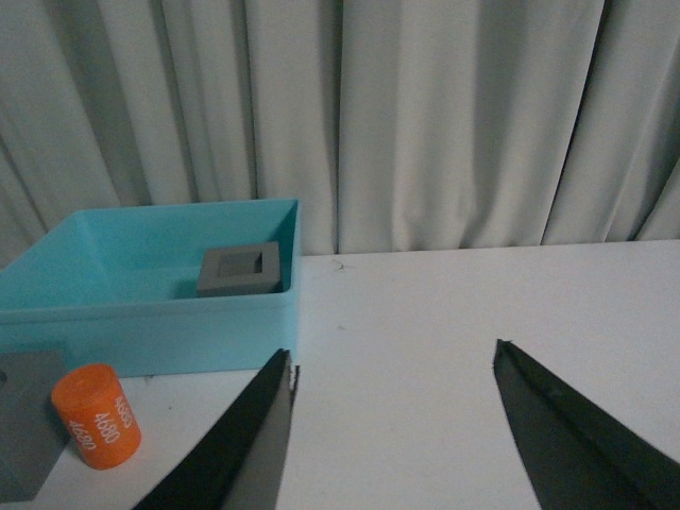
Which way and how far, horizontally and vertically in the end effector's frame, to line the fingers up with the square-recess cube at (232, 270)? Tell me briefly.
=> The gripper should go 0.134m to the left and 0.184m down.
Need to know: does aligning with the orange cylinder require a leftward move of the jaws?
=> Yes.
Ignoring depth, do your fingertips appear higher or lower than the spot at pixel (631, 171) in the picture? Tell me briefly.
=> In the picture, the fingertips appear lower than the spot at pixel (631, 171).
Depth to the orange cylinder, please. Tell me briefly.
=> I'd say 0.325m.
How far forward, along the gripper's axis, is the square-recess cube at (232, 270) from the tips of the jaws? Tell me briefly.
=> Approximately 0.339m.
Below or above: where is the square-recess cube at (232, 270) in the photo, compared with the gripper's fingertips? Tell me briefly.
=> The square-recess cube at (232, 270) appears above the gripper's fingertips in the photo.
